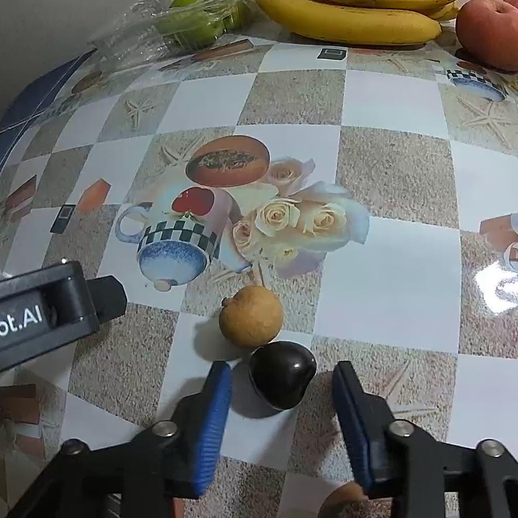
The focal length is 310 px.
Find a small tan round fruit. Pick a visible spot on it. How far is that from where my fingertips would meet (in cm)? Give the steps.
Where the fingertips would meet: at (281, 375), depth ≈ 12.9 cm
Small tan round fruit: at (250, 319), depth ≈ 12.1 cm
Ahead = object depth - fingertip depth = 12.1 - 12.9 = -0.8 cm
Right of the fingertips ≈ -1.2 cm
Down from the fingertips ≈ -2.5 cm
Total distance = √(ahead² + right² + down²) = √((-0.8)² + (-1.2)² + (-2.5)²) = 2.9 cm
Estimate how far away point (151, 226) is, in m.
0.172
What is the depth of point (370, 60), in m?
0.186
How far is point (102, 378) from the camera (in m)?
0.148
